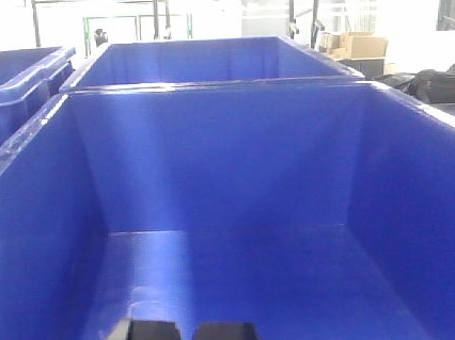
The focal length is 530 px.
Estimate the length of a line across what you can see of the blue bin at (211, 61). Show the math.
Actual span ≈ 32.8 cm
Opposite edges: (78, 67), (326, 57)
Span in pixels = √((326 − 78)² + (67 − 57)²) = 248 px
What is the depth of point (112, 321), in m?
0.457
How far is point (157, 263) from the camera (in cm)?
54.9
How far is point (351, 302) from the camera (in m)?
0.470
